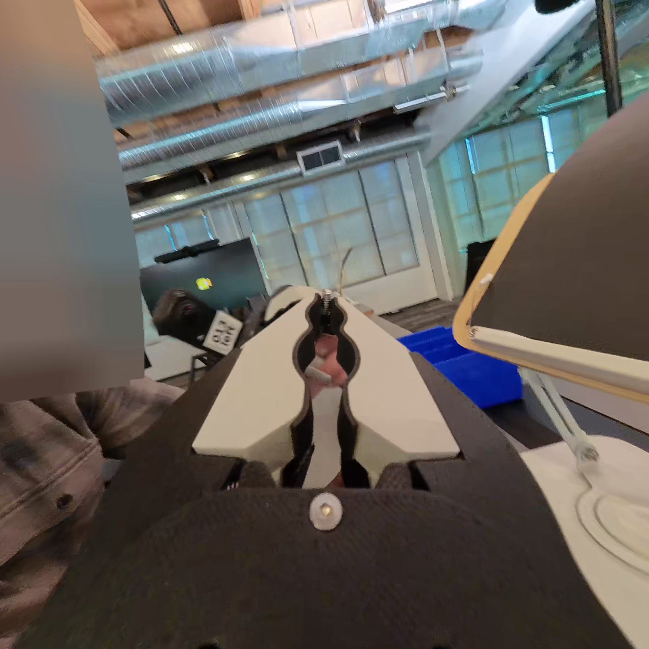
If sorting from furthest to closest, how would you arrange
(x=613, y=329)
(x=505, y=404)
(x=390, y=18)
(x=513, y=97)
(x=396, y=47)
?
1. (x=513, y=97)
2. (x=396, y=47)
3. (x=390, y=18)
4. (x=505, y=404)
5. (x=613, y=329)

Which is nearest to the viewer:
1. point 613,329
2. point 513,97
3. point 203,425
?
point 203,425

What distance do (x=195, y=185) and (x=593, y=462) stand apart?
18.102 ft

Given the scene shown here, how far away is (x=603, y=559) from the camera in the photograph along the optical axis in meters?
0.215

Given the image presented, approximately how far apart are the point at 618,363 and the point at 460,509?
18.4cm

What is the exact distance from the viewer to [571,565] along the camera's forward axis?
0.047m

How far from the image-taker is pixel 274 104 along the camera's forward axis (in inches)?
112.29

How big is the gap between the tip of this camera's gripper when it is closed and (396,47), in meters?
3.479

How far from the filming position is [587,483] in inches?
10.86

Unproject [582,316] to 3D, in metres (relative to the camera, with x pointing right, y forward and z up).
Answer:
(0.197, 0.207, 0.006)

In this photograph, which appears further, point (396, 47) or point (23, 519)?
point (396, 47)

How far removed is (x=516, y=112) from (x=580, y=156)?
5864 millimetres

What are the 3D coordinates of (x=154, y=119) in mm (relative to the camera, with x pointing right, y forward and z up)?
(-1902, 3049, 2292)

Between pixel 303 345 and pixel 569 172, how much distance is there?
0.381 meters

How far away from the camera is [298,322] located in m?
0.109

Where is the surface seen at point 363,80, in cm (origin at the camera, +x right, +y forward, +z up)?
(42.2, 292.0, 261.9)

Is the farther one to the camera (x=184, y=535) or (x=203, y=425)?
(x=203, y=425)

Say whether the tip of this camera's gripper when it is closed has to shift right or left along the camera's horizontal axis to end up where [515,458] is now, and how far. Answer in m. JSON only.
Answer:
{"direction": "right", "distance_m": 0.044}

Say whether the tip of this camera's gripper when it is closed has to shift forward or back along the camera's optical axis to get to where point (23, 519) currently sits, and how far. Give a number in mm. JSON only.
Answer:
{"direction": "forward", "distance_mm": 98}

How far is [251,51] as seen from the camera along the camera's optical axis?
7.074 ft

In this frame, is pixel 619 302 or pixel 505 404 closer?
pixel 619 302

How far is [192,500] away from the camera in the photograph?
2.13 inches

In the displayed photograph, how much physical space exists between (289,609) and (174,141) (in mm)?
3765

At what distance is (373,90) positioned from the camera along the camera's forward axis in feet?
9.656

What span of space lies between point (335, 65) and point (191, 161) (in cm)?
182.5

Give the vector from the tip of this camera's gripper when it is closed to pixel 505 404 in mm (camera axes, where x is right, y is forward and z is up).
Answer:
(298, 296, -147)

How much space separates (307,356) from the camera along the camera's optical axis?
10.3 centimetres
